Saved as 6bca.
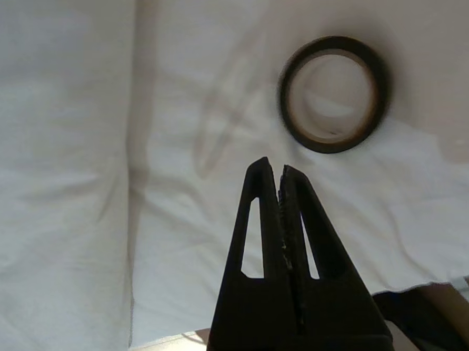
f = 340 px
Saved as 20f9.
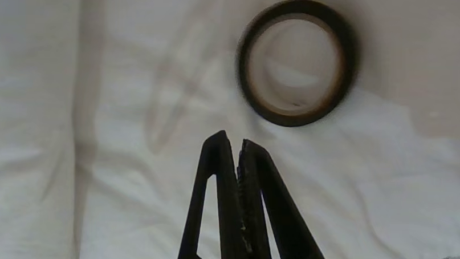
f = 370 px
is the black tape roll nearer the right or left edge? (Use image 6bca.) right
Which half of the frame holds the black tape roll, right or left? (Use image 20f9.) right
